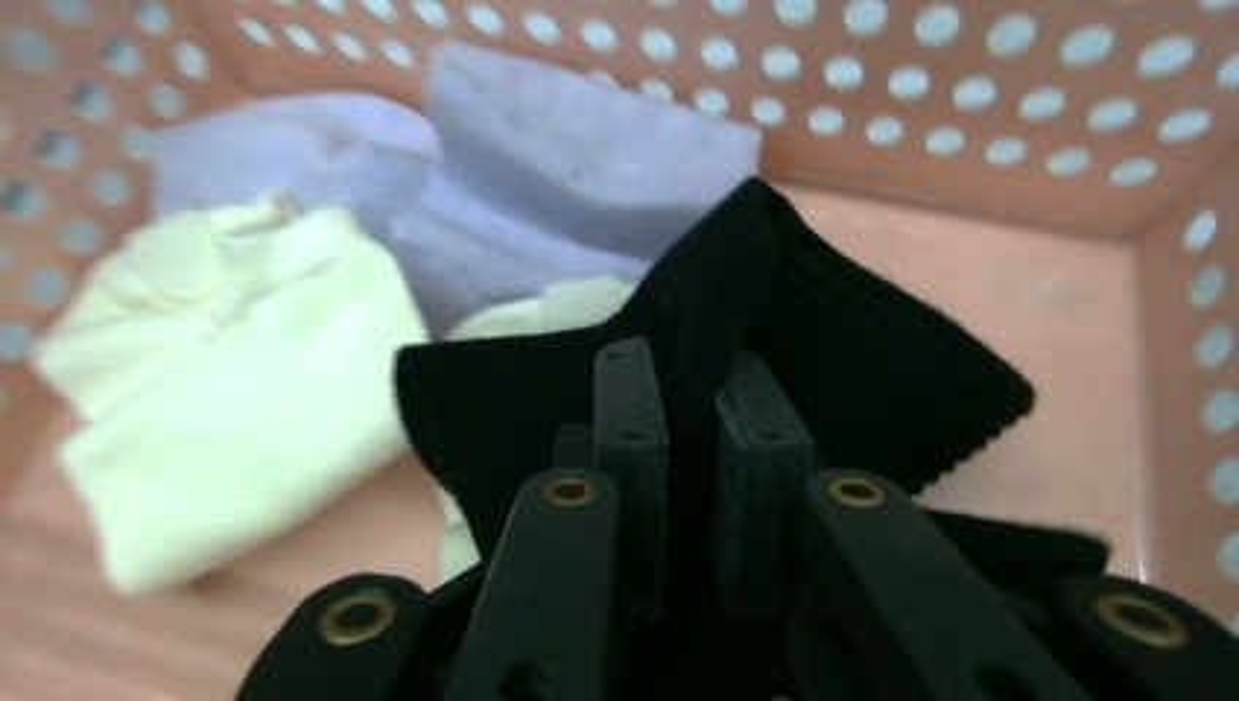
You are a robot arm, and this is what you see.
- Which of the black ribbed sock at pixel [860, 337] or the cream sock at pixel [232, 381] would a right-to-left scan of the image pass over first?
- the black ribbed sock
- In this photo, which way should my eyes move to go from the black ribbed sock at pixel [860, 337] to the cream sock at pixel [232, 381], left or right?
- left
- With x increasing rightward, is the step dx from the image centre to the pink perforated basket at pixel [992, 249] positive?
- yes
